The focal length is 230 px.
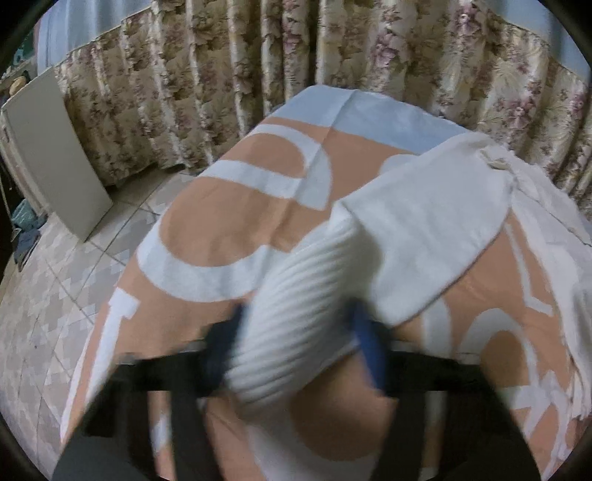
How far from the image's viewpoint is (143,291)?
0.385ft

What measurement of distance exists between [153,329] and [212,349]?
57mm

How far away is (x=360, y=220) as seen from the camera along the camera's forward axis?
16.5 cm

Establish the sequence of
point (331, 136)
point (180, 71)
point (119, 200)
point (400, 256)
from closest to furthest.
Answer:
point (400, 256)
point (331, 136)
point (180, 71)
point (119, 200)

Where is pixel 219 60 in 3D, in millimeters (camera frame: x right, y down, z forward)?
(-260, -610, 548)

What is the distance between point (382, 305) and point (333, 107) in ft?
0.973

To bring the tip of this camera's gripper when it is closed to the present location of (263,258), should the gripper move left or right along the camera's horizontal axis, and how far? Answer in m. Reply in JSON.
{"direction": "left", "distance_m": 0.020}

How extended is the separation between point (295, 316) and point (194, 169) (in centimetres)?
115.2

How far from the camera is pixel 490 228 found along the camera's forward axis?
0.167 metres

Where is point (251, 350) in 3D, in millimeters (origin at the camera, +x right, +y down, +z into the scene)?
(-19, 45, 86)

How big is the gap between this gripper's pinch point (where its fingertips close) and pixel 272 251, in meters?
0.036

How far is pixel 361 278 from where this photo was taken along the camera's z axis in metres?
0.131

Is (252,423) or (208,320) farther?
(208,320)

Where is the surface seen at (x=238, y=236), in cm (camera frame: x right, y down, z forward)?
(-3.9, -0.4, 14.9)

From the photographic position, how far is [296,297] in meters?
0.101

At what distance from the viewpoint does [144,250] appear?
13.4 cm

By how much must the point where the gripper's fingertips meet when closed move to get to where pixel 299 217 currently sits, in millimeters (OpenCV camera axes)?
(2, -53, 33)

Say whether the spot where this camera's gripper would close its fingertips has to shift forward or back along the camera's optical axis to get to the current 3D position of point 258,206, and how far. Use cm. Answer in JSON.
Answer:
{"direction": "forward", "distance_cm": 3.6}

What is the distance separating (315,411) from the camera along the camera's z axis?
9.1 cm

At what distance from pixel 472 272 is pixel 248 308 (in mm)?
169

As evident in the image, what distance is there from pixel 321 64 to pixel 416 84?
0.971ft

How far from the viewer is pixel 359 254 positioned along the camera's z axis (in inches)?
5.31

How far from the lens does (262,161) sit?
20.0 centimetres

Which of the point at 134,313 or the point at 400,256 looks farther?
the point at 400,256

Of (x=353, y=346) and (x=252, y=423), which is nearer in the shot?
(x=252, y=423)

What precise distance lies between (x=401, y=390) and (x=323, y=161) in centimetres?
19.8

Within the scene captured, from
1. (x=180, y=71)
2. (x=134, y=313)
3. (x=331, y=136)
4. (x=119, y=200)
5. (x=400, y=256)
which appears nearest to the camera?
(x=134, y=313)
